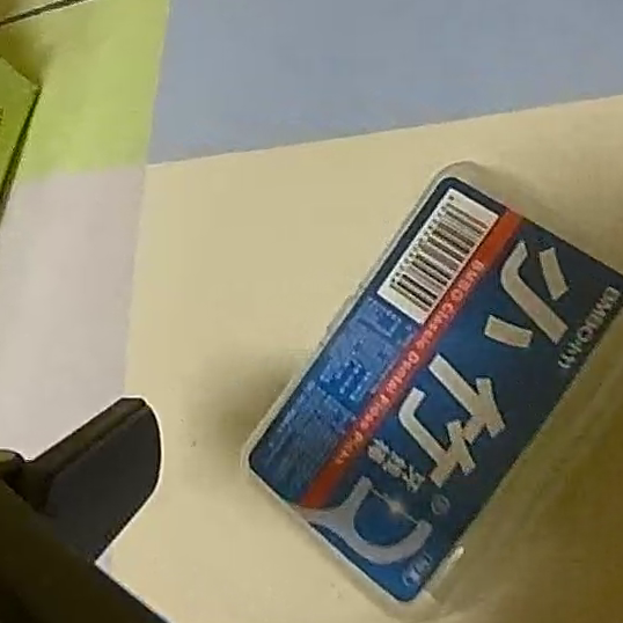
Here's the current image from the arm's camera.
Q1. Estimate the camera's range to the blue label at (446, 366). (in millimeters) Number only.
A1. 162

Q2. longest dimension the blue label at (446, 366)
(in millimeters) Number only.
A2. 75

